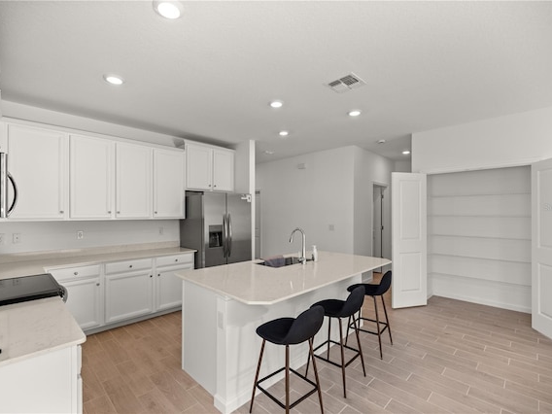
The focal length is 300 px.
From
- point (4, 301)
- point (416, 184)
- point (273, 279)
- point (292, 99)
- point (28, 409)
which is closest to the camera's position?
point (28, 409)

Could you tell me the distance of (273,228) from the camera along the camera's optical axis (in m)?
6.88

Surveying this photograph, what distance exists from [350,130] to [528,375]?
11.1 ft

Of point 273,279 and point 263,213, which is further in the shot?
point 263,213

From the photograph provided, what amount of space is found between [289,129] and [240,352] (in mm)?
3128

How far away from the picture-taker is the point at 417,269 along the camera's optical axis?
177 inches

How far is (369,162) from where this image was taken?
6.10 meters

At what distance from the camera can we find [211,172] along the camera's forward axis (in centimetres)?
476

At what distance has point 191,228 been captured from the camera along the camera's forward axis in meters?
4.36

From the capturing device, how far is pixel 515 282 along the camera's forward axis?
4.35 meters

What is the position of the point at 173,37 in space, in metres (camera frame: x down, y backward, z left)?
(-1.18, -2.05, 0.72)

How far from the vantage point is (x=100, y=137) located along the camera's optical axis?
3593 mm

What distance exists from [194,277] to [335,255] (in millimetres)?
1912

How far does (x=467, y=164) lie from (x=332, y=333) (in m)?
3.01

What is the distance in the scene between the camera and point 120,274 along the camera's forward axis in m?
3.53

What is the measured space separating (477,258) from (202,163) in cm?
450

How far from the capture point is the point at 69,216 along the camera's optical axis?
11.0ft

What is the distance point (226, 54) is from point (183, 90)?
33.7 inches

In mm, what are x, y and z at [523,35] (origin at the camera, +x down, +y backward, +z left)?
(-1193, -2120, -1715)

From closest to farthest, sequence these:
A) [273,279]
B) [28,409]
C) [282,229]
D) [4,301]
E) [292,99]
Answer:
1. [28,409]
2. [4,301]
3. [273,279]
4. [292,99]
5. [282,229]

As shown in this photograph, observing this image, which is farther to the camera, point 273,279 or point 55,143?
point 55,143

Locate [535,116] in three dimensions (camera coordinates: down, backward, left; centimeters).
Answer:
(-110, -368, -313)

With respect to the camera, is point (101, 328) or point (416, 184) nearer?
point (101, 328)
